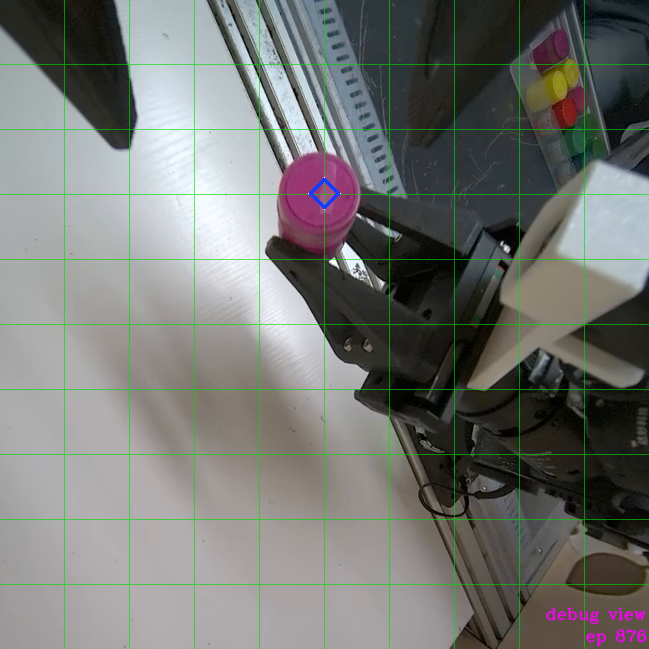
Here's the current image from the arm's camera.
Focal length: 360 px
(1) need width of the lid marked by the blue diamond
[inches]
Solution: 1.3 inches
